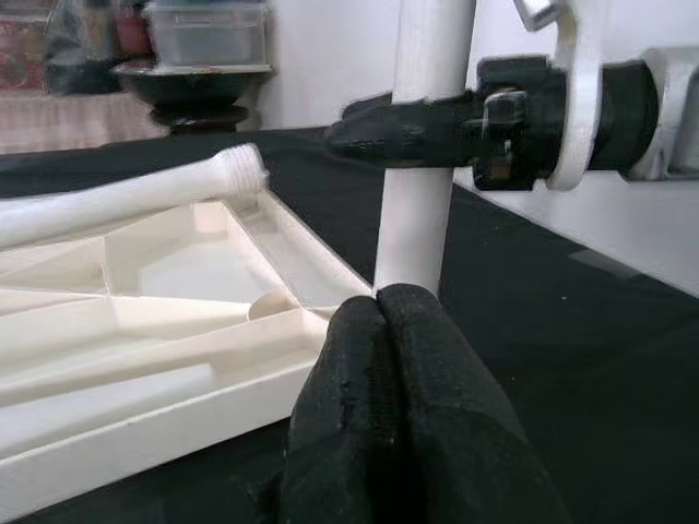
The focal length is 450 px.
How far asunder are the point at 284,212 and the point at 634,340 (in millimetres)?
290

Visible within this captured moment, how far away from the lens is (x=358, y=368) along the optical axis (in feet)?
0.221

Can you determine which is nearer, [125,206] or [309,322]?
[309,322]

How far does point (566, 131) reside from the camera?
6.51 inches

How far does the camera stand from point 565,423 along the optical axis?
9.05 inches

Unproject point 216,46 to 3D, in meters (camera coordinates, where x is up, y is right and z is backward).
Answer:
(0.466, -0.300, -0.947)

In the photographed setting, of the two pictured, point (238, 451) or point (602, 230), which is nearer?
point (238, 451)

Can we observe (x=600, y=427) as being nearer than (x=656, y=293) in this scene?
Yes

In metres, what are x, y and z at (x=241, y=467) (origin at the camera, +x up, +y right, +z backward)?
(-0.093, -0.052, -0.203)

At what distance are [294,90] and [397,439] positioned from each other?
996 mm

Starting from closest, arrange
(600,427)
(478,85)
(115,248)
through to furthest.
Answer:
1. (478,85)
2. (600,427)
3. (115,248)

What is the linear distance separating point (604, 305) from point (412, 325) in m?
0.313

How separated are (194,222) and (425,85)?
28.3 cm

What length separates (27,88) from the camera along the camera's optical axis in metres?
1.100

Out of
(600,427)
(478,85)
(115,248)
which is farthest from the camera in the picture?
(115,248)

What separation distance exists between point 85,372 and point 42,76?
1206mm

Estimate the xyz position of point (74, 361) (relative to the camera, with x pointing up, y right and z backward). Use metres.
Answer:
(-0.056, -0.161, -0.253)

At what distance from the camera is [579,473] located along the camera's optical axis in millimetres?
205

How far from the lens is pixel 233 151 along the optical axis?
0.418 m

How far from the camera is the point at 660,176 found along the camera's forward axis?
0.191 metres

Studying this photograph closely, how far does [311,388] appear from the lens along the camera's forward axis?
6.9cm

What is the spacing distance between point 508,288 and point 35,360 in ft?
1.050

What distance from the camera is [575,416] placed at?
234 mm
